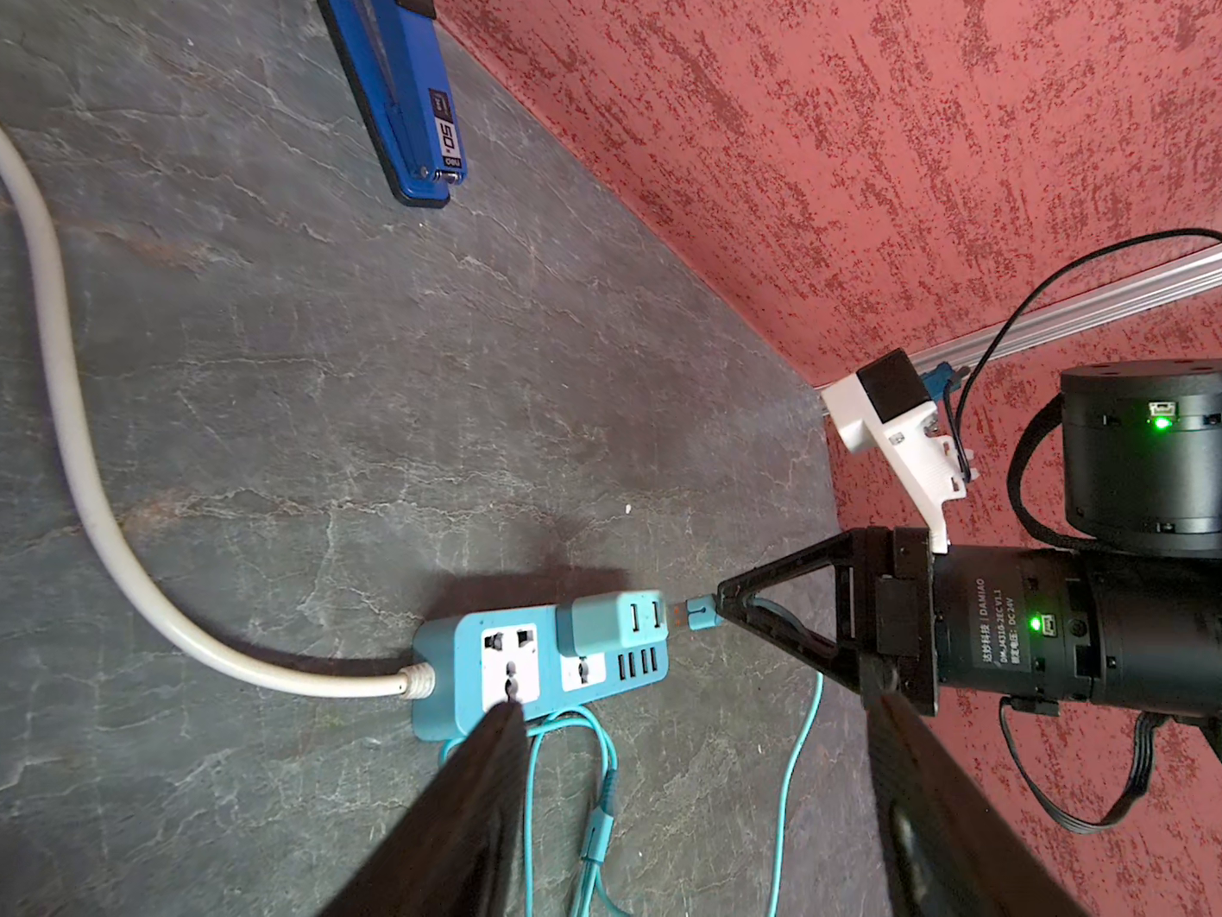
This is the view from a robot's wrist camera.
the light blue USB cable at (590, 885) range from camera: 30.7 centimetres
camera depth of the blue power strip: 26.7 centimetres
